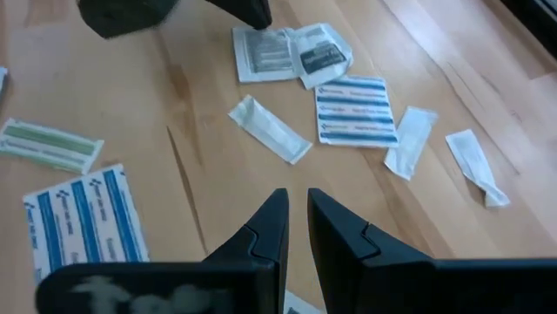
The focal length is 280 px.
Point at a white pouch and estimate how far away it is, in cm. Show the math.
Position in the image: (271, 129)
Edges: (237, 104), (302, 156)
Size in pixels = sqrt((302 - 237)^2 + (156 - 104)^2) = 83 px
True size: about 6.0 cm
Depth = focal length * true size / size in pixels = 280 * 6.0 / 83 = 20.2 cm
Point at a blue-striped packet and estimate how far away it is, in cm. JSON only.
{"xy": [352, 110], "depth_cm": 21.6}
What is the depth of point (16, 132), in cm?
17.6
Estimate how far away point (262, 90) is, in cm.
21.3
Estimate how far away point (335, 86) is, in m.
0.223
